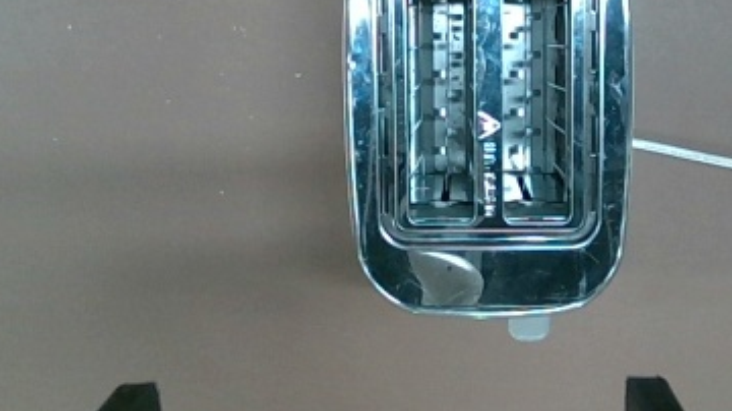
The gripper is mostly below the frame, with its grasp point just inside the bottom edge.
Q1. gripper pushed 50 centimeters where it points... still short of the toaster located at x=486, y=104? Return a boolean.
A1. false

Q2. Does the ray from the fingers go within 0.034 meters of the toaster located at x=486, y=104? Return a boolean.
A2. false

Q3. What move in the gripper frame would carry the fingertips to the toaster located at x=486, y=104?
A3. right 3.5 centimeters / up 3.0 centimeters / forward 26.7 centimeters

